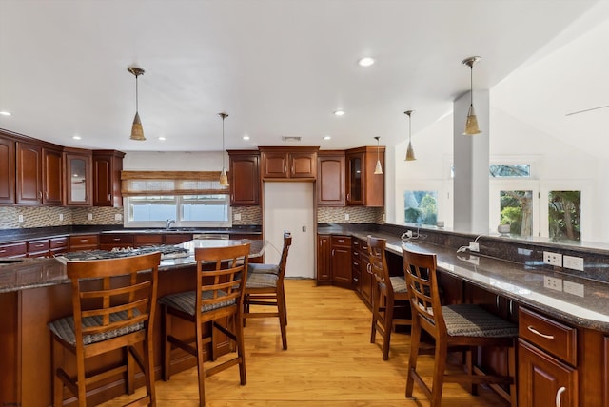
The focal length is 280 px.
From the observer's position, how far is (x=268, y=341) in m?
2.71

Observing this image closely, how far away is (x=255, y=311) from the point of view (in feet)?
11.5

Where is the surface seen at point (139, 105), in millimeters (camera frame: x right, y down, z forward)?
(-1611, -961, 2777)

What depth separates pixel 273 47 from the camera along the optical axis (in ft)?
5.88

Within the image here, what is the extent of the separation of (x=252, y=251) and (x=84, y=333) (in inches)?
58.5

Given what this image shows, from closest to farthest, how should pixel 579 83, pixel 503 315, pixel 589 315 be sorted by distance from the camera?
pixel 589 315 < pixel 503 315 < pixel 579 83

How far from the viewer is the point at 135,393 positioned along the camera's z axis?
197 cm

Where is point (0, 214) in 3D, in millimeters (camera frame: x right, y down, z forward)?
(-4332, 156, 4055)

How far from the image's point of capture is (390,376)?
2152 millimetres

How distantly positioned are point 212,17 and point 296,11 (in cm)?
44

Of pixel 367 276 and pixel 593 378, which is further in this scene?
pixel 367 276

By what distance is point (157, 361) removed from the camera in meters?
2.12

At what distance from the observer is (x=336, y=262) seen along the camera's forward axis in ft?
15.2

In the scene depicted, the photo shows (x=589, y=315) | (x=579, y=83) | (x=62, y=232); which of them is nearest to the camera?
(x=589, y=315)

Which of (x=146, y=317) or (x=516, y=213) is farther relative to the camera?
(x=516, y=213)

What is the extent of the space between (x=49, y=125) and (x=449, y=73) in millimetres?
4376

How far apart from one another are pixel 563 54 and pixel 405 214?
3.00 metres

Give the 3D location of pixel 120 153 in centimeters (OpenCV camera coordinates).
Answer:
(-327, -89, 505)

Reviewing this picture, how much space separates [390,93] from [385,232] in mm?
2574

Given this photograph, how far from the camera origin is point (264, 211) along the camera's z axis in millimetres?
4848

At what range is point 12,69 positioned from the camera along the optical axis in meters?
2.04

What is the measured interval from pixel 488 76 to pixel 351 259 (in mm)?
3033

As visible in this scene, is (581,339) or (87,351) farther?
(87,351)
